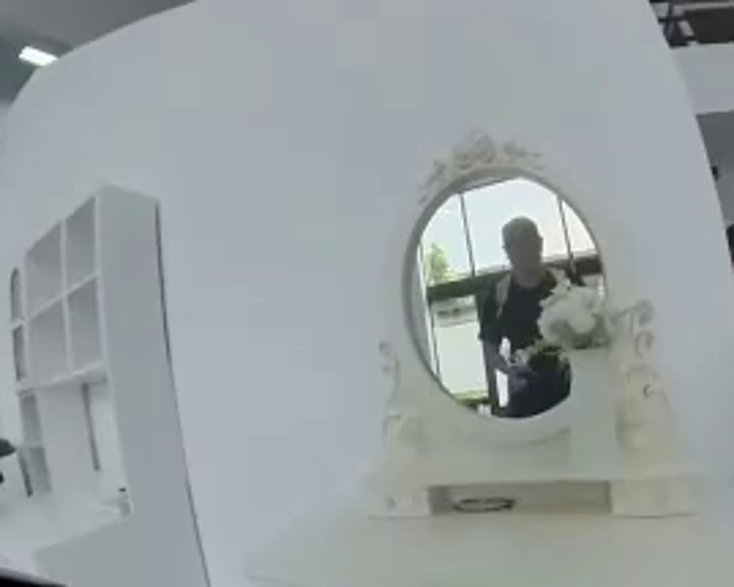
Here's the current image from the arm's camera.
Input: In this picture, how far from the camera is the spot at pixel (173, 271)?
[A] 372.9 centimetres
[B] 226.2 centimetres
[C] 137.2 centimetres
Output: [C] 137.2 centimetres
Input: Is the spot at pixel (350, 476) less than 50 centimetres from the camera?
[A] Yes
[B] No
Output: [B] No
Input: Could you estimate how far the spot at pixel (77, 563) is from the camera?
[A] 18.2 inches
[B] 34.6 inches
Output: [B] 34.6 inches
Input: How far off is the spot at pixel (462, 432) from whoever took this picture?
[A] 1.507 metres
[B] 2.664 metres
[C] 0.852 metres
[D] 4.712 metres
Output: [C] 0.852 metres
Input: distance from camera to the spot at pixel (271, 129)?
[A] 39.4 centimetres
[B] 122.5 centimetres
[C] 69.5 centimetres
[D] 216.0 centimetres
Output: [B] 122.5 centimetres
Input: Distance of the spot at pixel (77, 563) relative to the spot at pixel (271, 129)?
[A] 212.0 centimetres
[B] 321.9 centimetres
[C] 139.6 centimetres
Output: [C] 139.6 centimetres
